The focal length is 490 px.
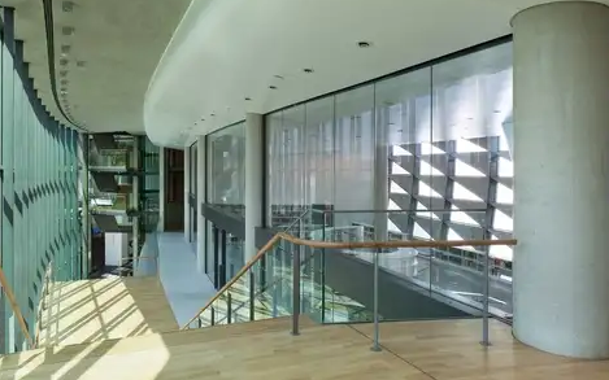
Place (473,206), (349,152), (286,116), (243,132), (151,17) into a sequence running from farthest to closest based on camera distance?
(243,132) → (286,116) → (349,152) → (473,206) → (151,17)

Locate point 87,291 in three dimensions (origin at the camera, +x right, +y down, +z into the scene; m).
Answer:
(-7.18, 3.35, 15.87)

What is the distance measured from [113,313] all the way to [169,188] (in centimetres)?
1734

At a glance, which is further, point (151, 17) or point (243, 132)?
point (243, 132)

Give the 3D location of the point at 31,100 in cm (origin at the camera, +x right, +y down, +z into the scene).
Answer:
(-599, -196, 1018)

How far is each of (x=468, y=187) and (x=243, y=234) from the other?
597 cm

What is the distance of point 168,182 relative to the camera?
101ft

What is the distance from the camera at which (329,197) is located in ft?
32.3

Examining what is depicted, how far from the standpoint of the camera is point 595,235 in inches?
156

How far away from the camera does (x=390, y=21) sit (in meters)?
4.40

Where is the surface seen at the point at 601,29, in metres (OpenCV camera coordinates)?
(2.21, -1.22, 3.92)

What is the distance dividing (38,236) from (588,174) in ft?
34.5

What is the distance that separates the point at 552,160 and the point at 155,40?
601cm

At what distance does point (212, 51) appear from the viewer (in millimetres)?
6067

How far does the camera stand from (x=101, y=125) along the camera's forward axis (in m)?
21.5

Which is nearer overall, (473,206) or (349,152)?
(473,206)

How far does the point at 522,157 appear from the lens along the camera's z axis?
4.22 metres

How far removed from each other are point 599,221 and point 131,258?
2957 cm

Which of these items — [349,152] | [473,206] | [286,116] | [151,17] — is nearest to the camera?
[151,17]

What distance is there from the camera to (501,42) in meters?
5.04

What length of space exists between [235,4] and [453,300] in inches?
162

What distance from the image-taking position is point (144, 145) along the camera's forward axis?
31.5m
